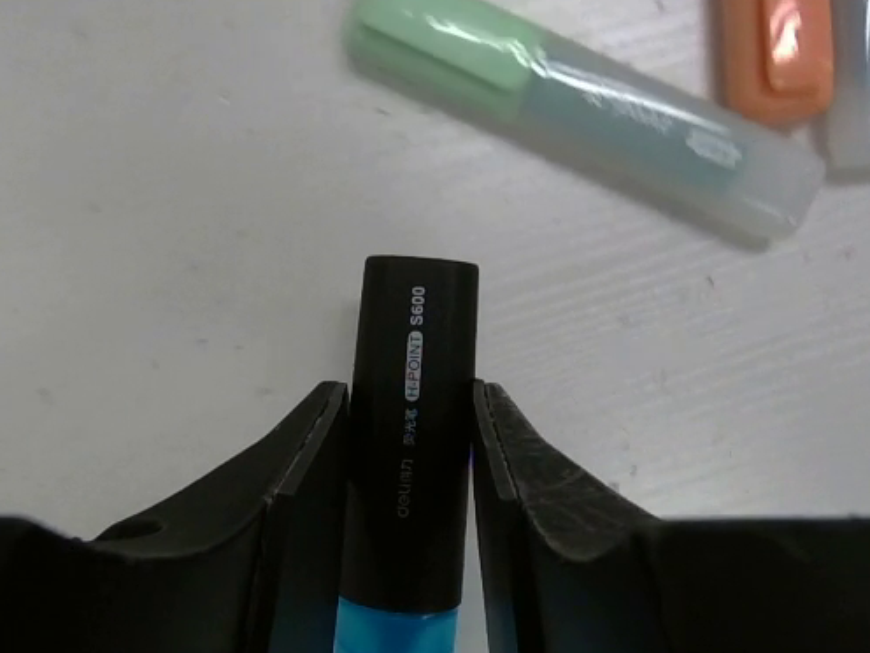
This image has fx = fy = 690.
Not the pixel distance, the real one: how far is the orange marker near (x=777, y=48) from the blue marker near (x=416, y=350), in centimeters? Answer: 10.8
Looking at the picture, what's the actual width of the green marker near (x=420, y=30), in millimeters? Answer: 22
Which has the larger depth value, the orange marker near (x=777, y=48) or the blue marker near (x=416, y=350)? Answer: orange marker
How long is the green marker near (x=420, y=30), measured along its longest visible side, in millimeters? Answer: 115
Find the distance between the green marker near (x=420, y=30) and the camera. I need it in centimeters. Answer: 15.6
